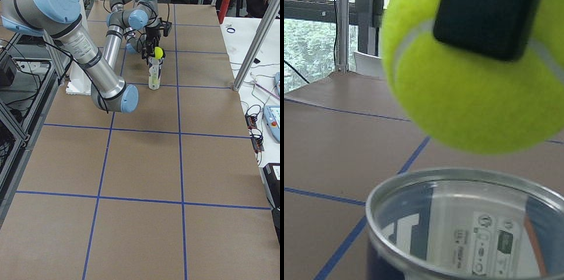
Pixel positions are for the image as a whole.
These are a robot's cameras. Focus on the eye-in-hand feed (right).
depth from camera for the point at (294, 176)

669 millimeters

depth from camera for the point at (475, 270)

177 millimeters

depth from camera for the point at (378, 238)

133 millimeters

